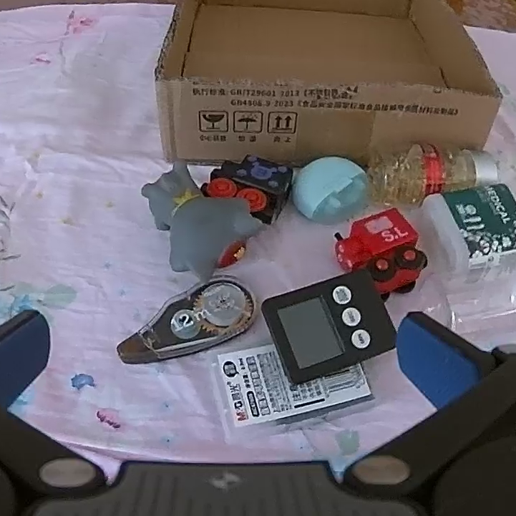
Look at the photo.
Question: To get the blue egg near column 331, row 189 sliding away from the grey toy animal, which side of it do I hit, left or right, camera view? Answer in JSON.
Answer: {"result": "left"}

Question: Which side of the correction tape, left or right in the camera view, faces away from the blue egg near column 331, row 189? Answer in JSON.
Answer: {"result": "left"}

Question: Reading the objects left to right like words in a sentence, does the small bottle near column 431, row 171 come before or after the black toy car? Answer in JSON.
Answer: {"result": "after"}

Question: From the camera's view, a person staring at the red toy train hears 'look at the black toy car'. Which way do they turn, right or left? Answer in JSON.
Answer: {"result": "left"}

Question: After mirroring the image left-to-right, would the correction tape sit to the left or right of the black timer? Answer in JSON.
Answer: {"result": "right"}

